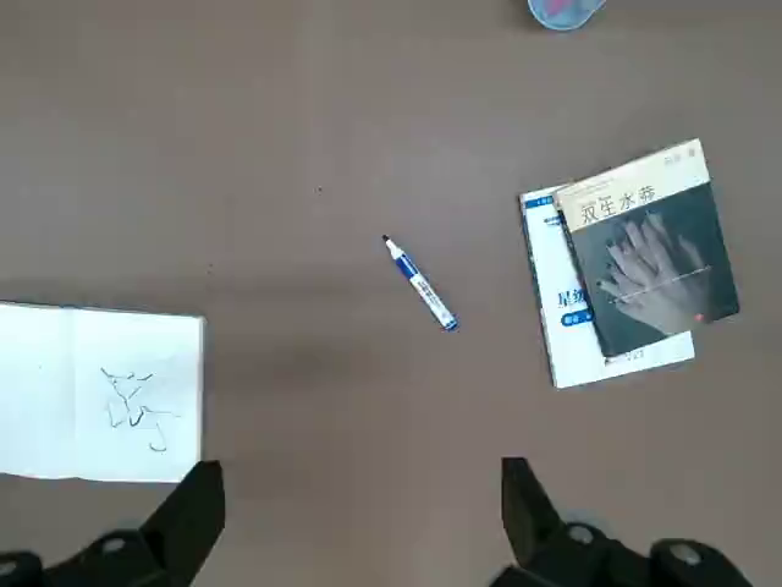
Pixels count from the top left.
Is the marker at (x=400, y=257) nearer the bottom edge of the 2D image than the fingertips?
no
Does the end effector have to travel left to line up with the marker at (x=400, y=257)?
no
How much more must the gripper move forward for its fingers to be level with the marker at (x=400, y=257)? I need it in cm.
40.1 centimetres
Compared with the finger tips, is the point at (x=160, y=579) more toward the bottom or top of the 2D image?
bottom
